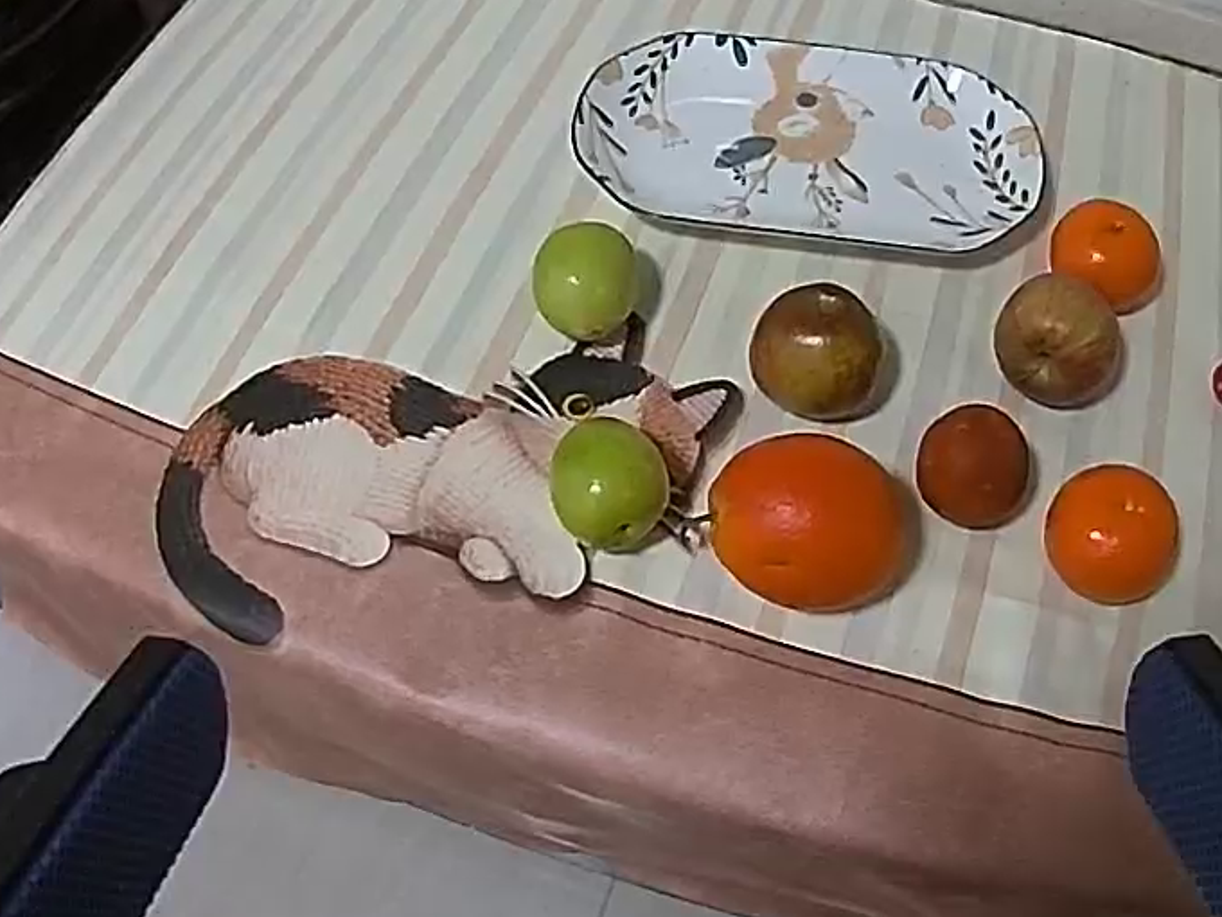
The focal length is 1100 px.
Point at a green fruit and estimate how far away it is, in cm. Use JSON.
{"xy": [608, 477], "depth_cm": 48.8}
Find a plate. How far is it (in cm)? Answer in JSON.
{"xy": [768, 135], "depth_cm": 66.1}
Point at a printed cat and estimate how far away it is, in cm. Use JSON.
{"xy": [338, 461], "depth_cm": 54.3}
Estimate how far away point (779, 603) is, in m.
0.475
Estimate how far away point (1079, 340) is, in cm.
51.4
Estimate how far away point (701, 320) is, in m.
0.592
